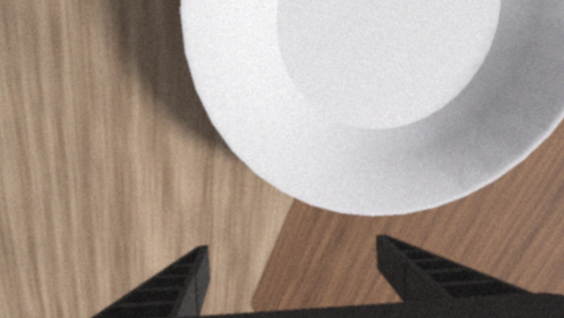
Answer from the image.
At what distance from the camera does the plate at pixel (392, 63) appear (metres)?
0.203
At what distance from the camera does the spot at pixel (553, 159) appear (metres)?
0.236
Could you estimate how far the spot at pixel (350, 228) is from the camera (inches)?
9.6
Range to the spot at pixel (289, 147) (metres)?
0.204
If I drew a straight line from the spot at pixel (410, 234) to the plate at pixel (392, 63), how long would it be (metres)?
0.110
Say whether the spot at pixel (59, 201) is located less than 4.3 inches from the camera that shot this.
No.
